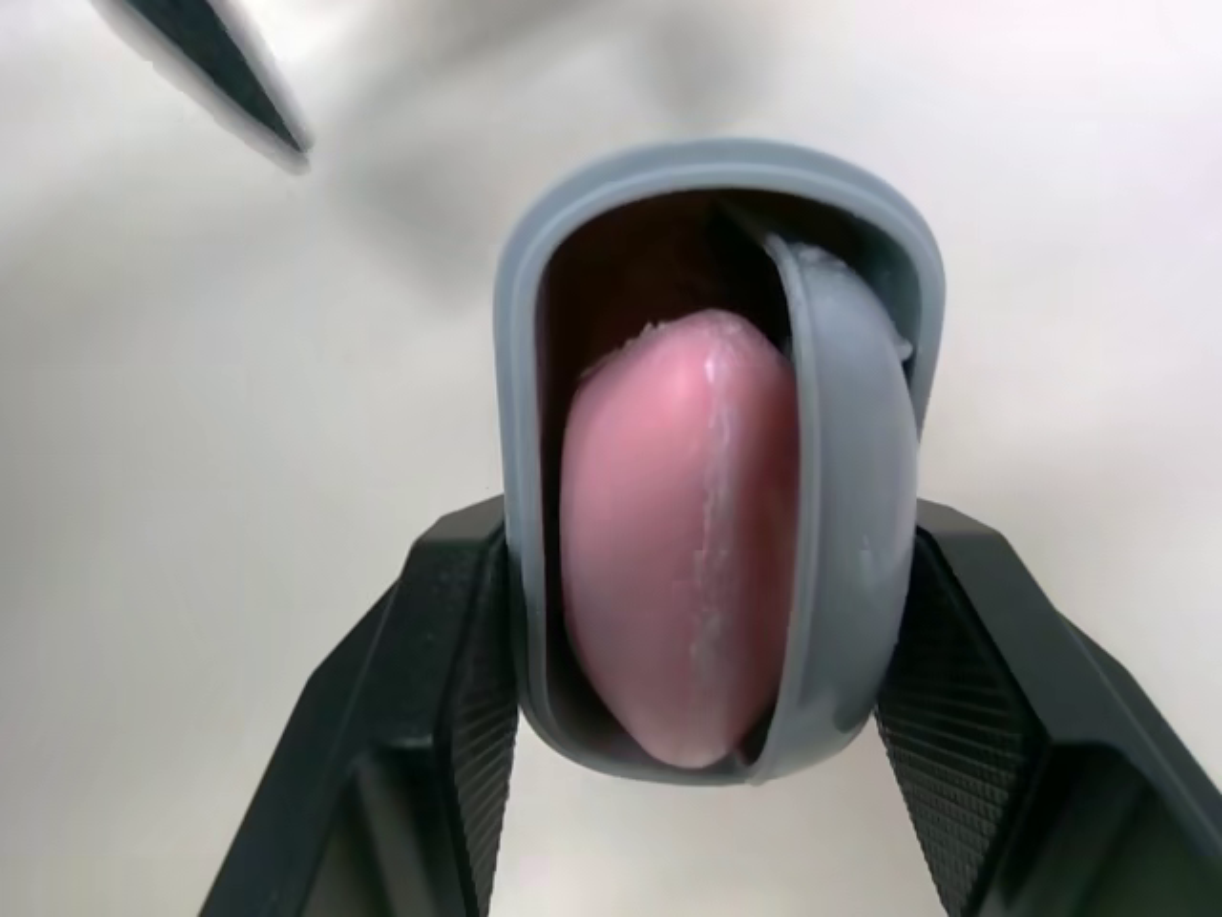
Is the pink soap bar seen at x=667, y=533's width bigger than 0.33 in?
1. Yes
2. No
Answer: 1
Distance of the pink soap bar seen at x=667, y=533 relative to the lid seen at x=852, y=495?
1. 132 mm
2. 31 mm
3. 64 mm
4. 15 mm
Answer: 4
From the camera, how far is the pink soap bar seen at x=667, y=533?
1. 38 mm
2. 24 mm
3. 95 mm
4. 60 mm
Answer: 4
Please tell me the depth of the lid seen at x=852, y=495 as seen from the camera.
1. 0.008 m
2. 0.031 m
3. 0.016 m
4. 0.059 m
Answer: 4
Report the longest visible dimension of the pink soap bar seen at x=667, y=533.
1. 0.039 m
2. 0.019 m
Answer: 1
